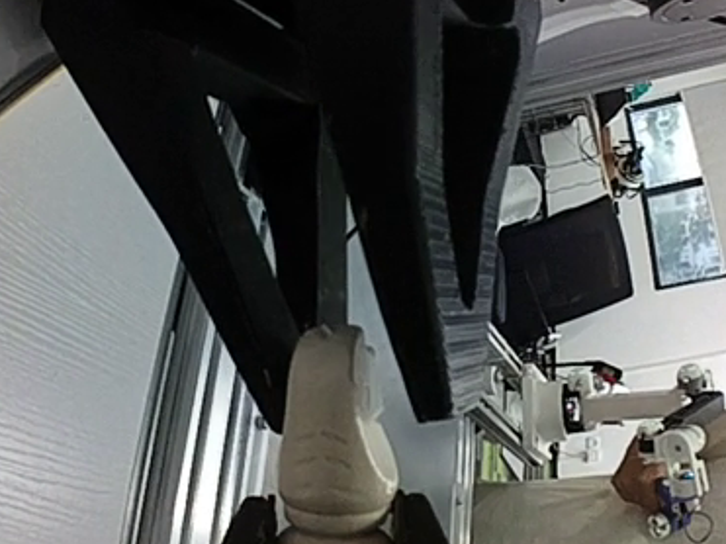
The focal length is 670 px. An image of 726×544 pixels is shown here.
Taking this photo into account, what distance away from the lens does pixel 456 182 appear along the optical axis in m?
0.108

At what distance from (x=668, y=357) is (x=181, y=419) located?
4737 millimetres

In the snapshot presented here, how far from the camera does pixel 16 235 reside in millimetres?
336

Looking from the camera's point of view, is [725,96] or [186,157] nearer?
[186,157]

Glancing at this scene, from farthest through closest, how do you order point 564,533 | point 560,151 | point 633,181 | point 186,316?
1. point 560,151
2. point 633,181
3. point 564,533
4. point 186,316

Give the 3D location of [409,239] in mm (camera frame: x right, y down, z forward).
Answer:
(6, -4, 83)

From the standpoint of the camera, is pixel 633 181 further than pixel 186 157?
Yes

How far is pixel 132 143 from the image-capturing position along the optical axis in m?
0.093

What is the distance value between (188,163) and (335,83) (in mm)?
26

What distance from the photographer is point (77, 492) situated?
0.349 m

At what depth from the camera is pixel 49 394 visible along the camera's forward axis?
0.343m

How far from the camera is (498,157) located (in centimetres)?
10.8

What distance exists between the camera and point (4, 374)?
317 millimetres

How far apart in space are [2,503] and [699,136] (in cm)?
549.4

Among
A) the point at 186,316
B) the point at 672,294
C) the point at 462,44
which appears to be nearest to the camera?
the point at 462,44

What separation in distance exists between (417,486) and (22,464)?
0.500 m

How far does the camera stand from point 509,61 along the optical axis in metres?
0.111

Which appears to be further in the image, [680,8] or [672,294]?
[672,294]

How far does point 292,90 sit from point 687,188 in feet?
17.516

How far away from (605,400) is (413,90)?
1.105 meters

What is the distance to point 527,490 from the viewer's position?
1.010 metres

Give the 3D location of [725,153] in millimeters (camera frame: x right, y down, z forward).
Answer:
(2866, -853, 4679)

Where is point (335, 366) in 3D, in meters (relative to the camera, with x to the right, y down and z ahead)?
(-0.004, 0.013, 0.091)
